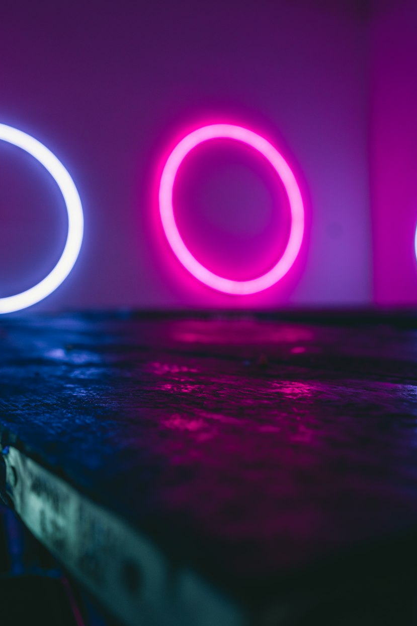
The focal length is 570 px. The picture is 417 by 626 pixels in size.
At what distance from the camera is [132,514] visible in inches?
8.2

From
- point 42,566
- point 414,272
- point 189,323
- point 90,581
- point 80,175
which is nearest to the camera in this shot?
point 90,581

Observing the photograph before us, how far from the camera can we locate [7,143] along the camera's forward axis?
11.0 ft

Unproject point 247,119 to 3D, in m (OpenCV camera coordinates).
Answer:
(0.29, -1.41, 4.13)

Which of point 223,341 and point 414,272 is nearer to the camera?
point 223,341

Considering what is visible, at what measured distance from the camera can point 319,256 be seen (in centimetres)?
439

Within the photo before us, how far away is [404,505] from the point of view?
0.67 feet

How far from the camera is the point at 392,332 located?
1421 millimetres

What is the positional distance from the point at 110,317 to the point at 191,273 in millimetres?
1188

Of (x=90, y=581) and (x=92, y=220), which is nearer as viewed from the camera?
(x=90, y=581)

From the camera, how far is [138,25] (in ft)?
12.2

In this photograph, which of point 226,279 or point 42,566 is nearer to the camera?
point 42,566

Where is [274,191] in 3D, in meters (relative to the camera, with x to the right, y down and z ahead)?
(0.49, -0.90, 4.18)

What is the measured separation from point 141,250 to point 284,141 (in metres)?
1.46

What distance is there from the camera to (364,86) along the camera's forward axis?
469 cm

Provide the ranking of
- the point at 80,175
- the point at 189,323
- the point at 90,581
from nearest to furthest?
the point at 90,581
the point at 189,323
the point at 80,175

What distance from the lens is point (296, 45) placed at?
4.32 meters

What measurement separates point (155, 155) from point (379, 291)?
7.15 ft

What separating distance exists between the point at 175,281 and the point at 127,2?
72.4 inches

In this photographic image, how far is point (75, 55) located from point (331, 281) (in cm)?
244

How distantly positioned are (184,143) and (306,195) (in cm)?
108

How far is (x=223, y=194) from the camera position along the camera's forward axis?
399 cm

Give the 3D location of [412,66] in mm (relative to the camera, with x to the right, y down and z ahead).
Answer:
(1546, -1867, 4286)
